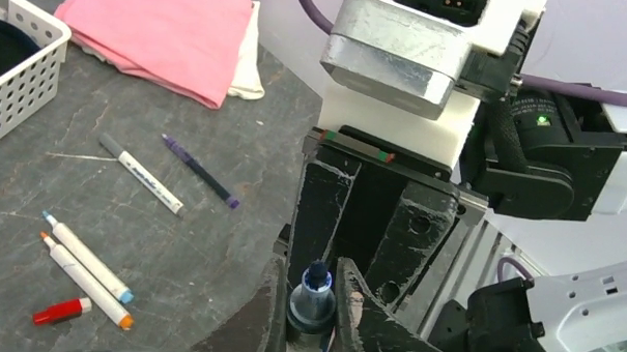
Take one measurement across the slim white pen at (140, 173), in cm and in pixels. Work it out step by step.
Actual size ≈ 11.8 cm
Edges: (101, 135), (183, 213)
Apparent size = √((183 - 101)² + (213 - 135)²) = 113 px
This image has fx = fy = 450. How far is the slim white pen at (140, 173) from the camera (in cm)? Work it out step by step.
Depth = focal length × actual size / apparent size = 450 × 11.8 / 113 = 47.0 cm
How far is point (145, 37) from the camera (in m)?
0.552
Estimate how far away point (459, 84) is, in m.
0.144
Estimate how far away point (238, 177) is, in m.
0.535
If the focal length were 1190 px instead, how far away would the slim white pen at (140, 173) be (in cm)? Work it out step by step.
Depth = focal length × actual size / apparent size = 1190 × 11.8 / 113 = 124.3 cm
